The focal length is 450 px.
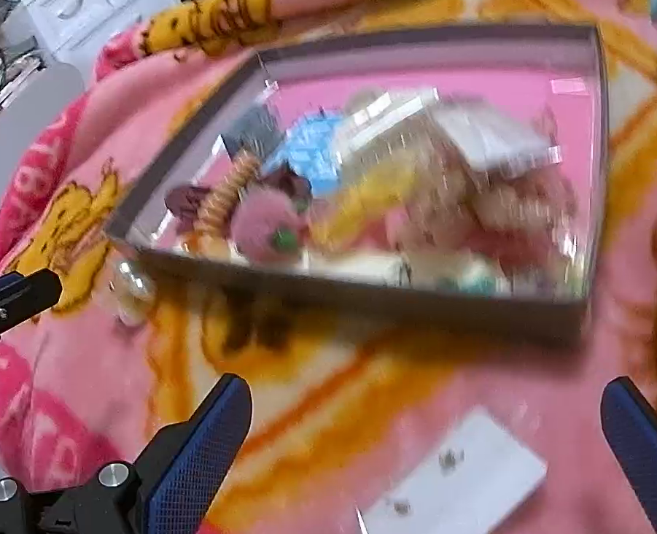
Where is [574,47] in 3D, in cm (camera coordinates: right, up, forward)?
(16.6, 15.9, 25.4)

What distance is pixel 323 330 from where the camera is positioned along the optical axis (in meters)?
0.216

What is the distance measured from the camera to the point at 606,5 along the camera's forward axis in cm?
29.8

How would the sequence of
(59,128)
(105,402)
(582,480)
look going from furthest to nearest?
(59,128) → (105,402) → (582,480)

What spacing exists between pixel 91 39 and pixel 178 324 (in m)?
1.396

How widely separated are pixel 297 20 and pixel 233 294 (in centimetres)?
39.3

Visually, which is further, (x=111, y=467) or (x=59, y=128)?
(x=59, y=128)

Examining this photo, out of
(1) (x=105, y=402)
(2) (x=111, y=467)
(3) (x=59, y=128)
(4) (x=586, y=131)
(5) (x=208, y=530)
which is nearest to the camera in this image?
(2) (x=111, y=467)

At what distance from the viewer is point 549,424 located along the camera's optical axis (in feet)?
0.482

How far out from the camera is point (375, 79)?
346mm

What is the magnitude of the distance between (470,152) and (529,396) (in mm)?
109

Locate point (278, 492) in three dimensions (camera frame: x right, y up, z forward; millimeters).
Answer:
(-26, -97, 177)

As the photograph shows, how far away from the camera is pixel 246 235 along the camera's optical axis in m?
0.243

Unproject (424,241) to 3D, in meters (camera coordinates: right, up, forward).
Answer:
(0.041, 0.011, 0.187)

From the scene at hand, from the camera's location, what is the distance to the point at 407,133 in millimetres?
255

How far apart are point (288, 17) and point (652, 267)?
502 mm

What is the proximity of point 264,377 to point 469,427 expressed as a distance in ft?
0.345

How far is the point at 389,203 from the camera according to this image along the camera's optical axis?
212 millimetres

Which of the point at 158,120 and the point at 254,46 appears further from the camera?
the point at 254,46

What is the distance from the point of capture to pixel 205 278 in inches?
10.16

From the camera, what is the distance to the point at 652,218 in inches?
6.99

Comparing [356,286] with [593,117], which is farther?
[593,117]

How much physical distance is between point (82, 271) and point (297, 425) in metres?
0.256
